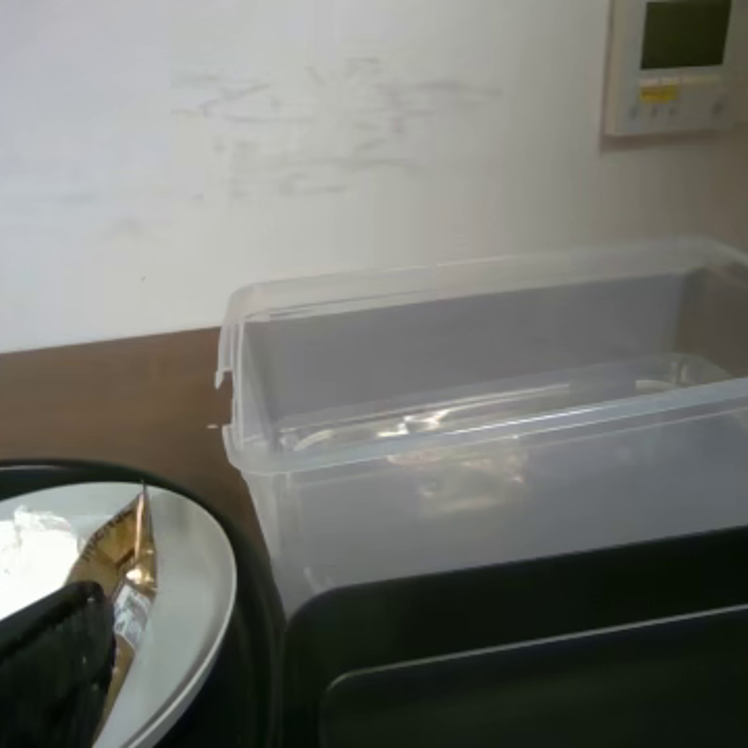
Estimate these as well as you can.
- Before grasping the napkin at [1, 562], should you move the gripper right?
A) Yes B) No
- B
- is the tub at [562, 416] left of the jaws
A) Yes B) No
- B
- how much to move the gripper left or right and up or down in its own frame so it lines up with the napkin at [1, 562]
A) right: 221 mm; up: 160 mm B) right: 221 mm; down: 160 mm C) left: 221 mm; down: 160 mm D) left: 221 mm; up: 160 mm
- C
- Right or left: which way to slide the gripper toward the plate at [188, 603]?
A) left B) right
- A
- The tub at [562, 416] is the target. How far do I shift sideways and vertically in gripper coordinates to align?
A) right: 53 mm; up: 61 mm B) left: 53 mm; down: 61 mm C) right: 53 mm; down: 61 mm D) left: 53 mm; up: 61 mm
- C
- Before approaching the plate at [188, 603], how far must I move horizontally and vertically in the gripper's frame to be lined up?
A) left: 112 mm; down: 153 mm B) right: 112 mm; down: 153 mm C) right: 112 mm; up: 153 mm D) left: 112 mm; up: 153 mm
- A
